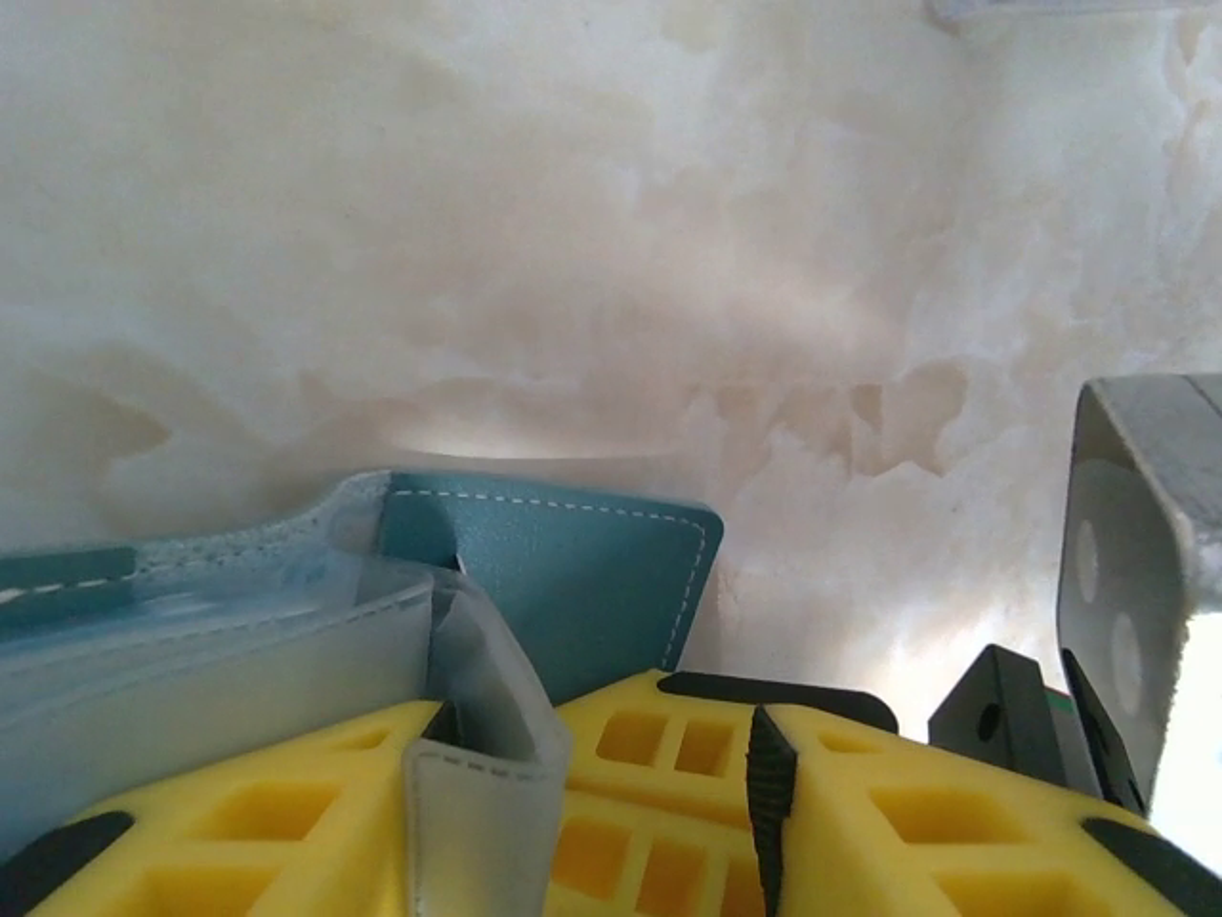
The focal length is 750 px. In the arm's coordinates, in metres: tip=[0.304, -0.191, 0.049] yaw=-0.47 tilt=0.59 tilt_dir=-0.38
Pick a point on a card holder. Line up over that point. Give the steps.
Card holder: at (556, 572)
Where the gripper would land: (493, 616)
Offset right in the picture ≈ 0.012 m
Offset up in the picture ≈ 0.004 m
Picture right, in the arm's axes = (cos(yaw), sin(yaw)) = (cos(-0.47), sin(-0.47)) = (0.892, -0.453)
Picture up, in the arm's axes = (-sin(yaw), cos(yaw)) = (0.453, 0.892)
Move = offset right × picture right + offset up × picture up = 0.012 × (0.892, -0.453) + 0.004 × (0.453, 0.892) = (0.013, -0.002) m
Target = tip + move = (0.304, -0.191) + (0.013, -0.002) = (0.317, -0.193) m
Distance to move = √(0.013² + (-0.002)²) = 0.013 m
Lined up before the move (within 0.02 m)? 0.013 < 0.02, so yes
